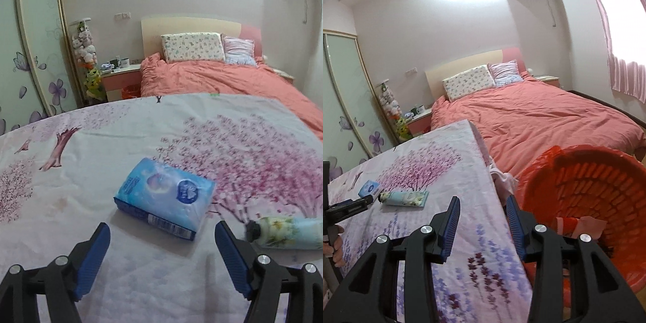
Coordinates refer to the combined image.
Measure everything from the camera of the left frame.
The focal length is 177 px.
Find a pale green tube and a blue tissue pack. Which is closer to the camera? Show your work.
Pale green tube: at (293, 233), depth ≈ 10.6 cm
Blue tissue pack: at (166, 195), depth ≈ 13.6 cm
Compare the depths: 10.6 < 13.6
Closer to the camera: pale green tube
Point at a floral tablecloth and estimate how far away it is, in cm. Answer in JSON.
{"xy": [50, 195], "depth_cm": 16.7}
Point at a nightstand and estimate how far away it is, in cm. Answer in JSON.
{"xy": [118, 78], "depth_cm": 153.7}
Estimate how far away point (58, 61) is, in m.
1.26
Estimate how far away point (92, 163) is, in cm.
19.5
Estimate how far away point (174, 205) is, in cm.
13.1
